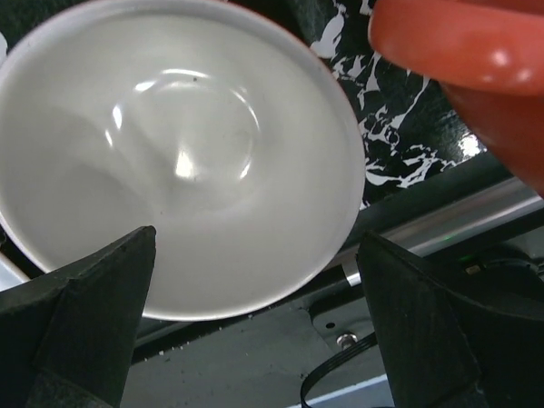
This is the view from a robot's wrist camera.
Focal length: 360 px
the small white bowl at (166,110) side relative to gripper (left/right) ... Left.
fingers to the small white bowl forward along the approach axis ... 3.9 cm.
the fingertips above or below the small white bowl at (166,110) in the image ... Below.
